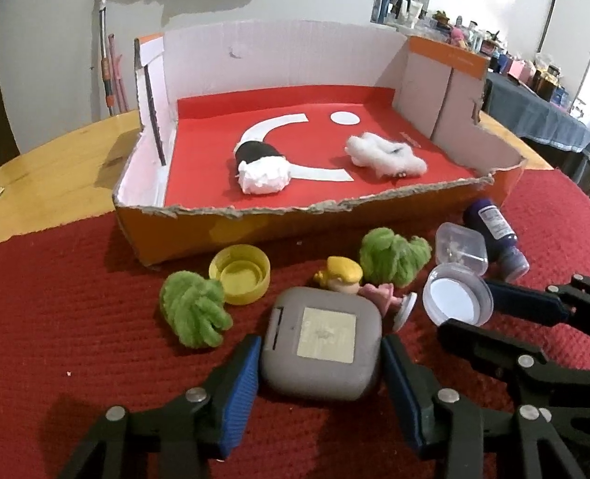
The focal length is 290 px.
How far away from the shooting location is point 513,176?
0.524 feet

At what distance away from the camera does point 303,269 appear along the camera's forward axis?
153 millimetres

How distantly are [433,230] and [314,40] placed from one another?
0.781ft

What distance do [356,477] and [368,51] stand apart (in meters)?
0.371

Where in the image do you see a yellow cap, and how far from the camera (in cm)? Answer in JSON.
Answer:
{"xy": [240, 274], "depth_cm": 14.5}

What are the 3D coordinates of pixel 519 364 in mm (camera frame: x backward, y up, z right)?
(-74, -45, 82)

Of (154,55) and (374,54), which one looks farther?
(374,54)

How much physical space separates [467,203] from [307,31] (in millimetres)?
240

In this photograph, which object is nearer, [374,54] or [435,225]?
[435,225]

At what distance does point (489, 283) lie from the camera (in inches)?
5.20

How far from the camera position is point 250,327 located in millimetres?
129

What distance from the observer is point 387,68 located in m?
0.289

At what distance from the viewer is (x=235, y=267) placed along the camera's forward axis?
0.484 feet

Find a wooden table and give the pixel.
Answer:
(54, 168)

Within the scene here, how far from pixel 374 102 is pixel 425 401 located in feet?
1.115

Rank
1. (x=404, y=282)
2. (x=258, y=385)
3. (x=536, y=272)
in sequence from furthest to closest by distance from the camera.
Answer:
(x=536, y=272) > (x=404, y=282) > (x=258, y=385)

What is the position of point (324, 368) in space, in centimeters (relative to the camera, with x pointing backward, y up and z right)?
(-9.8, -4.8, 1.0)

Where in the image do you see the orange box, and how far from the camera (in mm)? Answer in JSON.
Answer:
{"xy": [274, 224], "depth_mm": 138}

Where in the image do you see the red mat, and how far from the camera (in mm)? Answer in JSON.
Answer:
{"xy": [87, 342], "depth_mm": 116}

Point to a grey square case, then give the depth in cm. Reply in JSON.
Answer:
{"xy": [321, 349], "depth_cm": 10.4}

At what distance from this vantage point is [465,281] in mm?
139

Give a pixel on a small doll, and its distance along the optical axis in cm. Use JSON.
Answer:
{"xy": [354, 281], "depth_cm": 12.8}

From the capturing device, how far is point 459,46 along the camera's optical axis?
0.895 meters
